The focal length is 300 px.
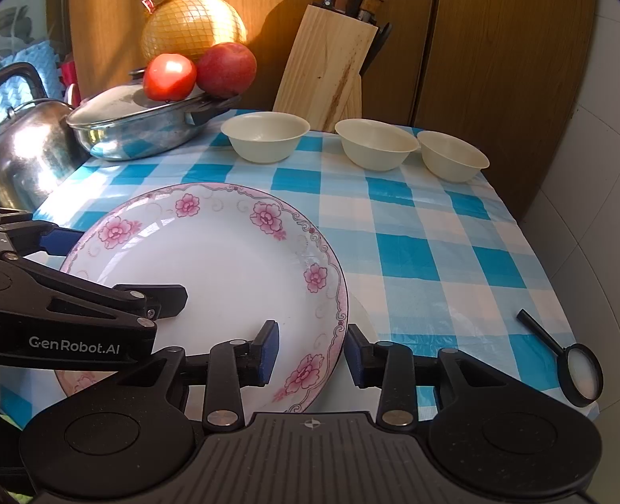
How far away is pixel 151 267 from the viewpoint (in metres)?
0.172

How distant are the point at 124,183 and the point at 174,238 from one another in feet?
0.718

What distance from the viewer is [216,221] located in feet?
0.631

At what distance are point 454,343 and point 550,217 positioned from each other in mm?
574

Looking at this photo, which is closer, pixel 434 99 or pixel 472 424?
pixel 472 424

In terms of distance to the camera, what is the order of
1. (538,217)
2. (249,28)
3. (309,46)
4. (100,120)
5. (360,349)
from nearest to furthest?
(360,349)
(100,120)
(309,46)
(249,28)
(538,217)

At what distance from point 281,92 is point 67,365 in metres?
0.465

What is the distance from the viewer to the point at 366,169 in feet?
1.249

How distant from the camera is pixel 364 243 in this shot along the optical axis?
0.274 metres

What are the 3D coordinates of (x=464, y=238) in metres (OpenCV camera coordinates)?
(0.170, -0.016, 0.296)

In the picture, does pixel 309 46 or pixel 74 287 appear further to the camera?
pixel 309 46

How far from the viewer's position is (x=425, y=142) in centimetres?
40.4

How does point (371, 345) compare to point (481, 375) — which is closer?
point (481, 375)

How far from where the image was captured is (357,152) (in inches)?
14.02

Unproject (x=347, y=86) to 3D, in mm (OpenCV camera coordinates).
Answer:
(58, -259, 410)

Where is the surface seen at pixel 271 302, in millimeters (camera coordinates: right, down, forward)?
(-22, 29, 166)

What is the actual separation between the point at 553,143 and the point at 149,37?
803mm

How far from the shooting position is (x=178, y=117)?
0.339 metres

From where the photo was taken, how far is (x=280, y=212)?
0.184 m

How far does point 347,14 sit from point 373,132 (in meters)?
0.210

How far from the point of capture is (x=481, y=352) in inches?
7.70

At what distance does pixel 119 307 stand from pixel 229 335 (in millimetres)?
69

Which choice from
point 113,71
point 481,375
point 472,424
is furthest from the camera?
point 113,71
